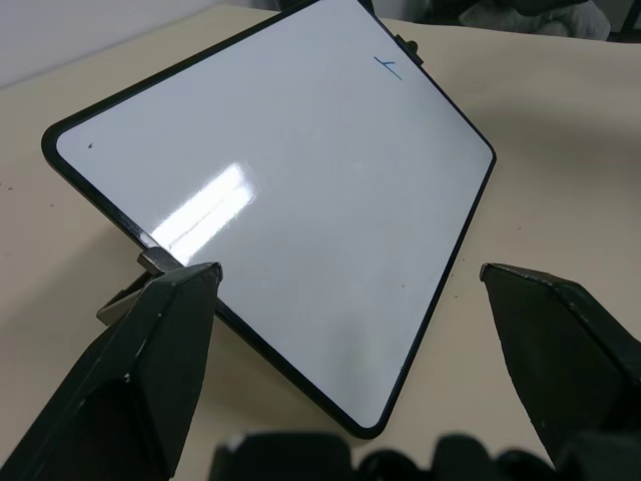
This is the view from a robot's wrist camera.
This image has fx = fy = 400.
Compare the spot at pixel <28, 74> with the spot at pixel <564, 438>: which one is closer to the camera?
the spot at pixel <564, 438>

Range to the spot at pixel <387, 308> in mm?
approximately 215 mm

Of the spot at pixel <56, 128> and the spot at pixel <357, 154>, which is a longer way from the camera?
the spot at pixel <357, 154>

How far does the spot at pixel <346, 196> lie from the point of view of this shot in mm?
approximately 229 mm

